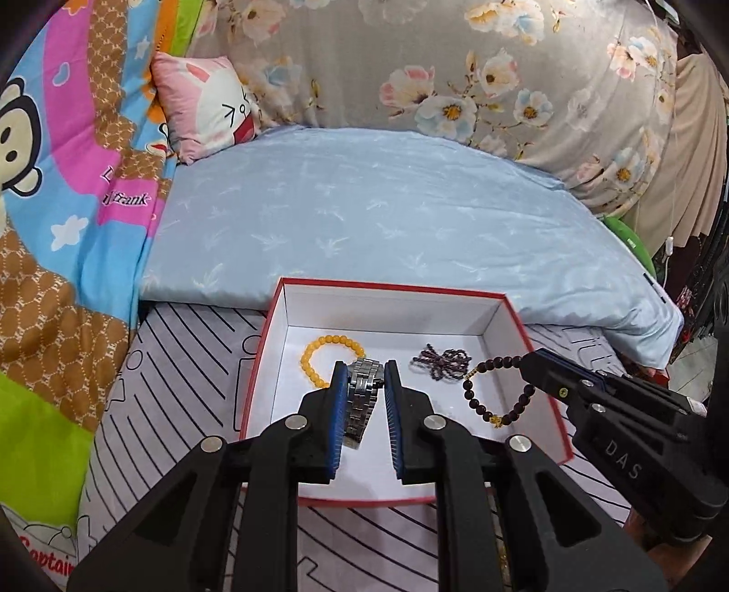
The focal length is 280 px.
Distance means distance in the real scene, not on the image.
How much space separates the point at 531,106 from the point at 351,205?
0.878 meters

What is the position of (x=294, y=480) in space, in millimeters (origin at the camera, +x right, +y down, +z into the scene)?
(-18, 47, 59)

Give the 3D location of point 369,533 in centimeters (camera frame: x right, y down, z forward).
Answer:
(0.3, 17.1, 14.8)

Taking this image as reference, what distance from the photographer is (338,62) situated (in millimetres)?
660

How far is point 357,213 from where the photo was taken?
1.359ft

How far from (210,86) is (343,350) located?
2.485 ft

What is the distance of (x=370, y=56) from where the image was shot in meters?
0.647

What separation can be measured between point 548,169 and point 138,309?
1293 mm

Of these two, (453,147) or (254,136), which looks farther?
(453,147)

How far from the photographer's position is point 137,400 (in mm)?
186

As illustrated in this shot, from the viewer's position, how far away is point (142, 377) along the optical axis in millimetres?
204

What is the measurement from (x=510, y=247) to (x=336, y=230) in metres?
0.283

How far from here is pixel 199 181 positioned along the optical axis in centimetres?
46.5

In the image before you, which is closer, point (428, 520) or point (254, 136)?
point (428, 520)

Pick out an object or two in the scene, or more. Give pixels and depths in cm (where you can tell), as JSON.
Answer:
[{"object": "silver watch", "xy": [362, 401], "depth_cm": 11.9}, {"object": "small purple bead strand", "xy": [440, 360]}, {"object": "red box", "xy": [497, 323], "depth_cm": 27.5}, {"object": "yellow bead bracelet", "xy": [319, 360]}]

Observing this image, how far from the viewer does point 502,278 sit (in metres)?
0.340

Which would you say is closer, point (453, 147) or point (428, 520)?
point (428, 520)

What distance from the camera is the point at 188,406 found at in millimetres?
197
